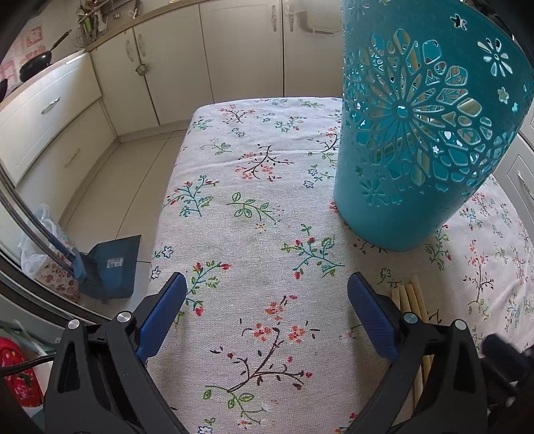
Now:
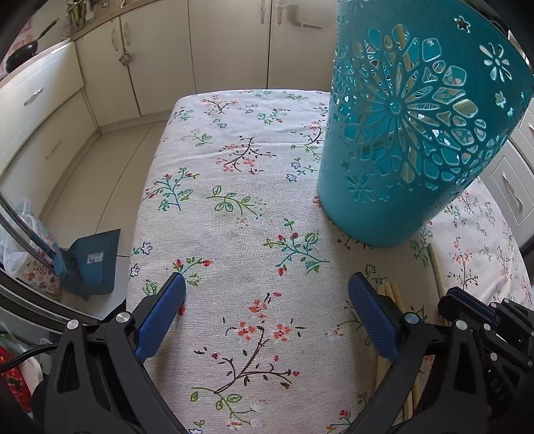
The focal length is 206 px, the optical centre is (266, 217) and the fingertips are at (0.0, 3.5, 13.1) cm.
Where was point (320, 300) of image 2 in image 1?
[334, 303]
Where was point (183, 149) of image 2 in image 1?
[202, 157]
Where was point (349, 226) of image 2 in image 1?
[365, 230]
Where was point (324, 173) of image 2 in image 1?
[339, 179]
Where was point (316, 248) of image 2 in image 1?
[332, 252]
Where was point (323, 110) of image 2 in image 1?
[338, 116]
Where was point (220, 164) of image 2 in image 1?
[239, 172]
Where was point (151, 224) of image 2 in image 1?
[171, 229]
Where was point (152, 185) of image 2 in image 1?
[173, 192]
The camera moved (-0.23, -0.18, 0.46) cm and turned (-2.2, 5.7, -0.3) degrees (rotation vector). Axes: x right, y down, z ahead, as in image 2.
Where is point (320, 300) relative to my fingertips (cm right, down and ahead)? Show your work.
Same point in image 1: (334, 303)
Lens distortion: too large to triangulate
Estimated depth ≈ 11.5 cm
Right of the camera ≈ 3.3 cm
Down from the camera ≈ 5.1 cm
From the fingertips = (right, down, depth) - fingertips = (3.3, 5.1, 11.5) - (0.0, 3.5, 13.1) = (3.3, 1.6, -1.6) cm
Between the fingers? maybe
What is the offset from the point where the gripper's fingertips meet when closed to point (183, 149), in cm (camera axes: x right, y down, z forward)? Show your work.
Same point in image 1: (202, 157)
Lens distortion: too large to triangulate
Estimated depth ≈ 18.6 cm
Right of the camera ≈ -8.3 cm
Down from the camera ≈ -6.8 cm
From the fingertips = (right, down, depth) - fingertips = (-8.3, -6.8, 18.6) - (0.0, 3.5, 13.1) = (-8.3, -10.3, 5.5) cm
Between the fingers? no
